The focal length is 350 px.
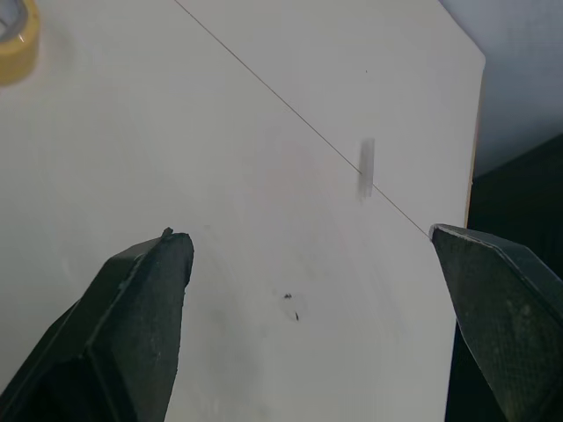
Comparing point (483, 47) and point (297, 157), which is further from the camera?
point (483, 47)

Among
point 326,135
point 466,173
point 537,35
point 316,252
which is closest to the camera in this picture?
point 316,252

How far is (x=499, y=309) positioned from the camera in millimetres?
70

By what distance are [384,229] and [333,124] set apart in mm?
93

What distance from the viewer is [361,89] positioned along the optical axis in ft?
1.047

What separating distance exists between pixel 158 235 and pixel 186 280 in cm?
7.3

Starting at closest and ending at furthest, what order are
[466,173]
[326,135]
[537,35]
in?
[326,135] < [466,173] < [537,35]

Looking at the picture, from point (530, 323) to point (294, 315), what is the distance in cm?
14.0

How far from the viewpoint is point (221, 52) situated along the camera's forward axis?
0.236 meters

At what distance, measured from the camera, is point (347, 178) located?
0.862ft

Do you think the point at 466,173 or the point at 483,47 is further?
the point at 483,47

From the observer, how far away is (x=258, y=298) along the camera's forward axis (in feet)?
0.598

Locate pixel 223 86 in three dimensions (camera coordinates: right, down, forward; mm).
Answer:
(-38, -82, 225)

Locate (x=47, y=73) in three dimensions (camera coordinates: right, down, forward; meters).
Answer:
(-0.111, -0.066, 0.162)

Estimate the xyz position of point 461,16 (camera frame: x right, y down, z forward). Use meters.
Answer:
(0.256, -0.280, 0.485)

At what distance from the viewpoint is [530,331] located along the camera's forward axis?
62mm

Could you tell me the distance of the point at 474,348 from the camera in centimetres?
7.9

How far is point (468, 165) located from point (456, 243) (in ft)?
1.196

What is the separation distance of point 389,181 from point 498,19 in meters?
0.365

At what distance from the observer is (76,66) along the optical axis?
0.172 meters

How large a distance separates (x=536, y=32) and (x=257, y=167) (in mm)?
491

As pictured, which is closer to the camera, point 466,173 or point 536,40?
point 466,173

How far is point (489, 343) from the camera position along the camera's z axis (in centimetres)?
7.3
